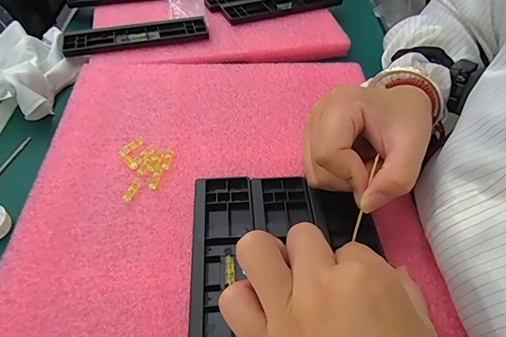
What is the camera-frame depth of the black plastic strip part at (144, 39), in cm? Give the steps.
Opposite edges: (62, 45), (206, 28)
Actual size across the line of sight ≈ 16.6 cm
Size in the image = √((206 − 62)² + (45 − 28)²) = 145 px
Focal length ≈ 370 px
Distance from the camera = focal length × actual size / size in the image = 370 × 16.6 / 145 = 42.4 cm
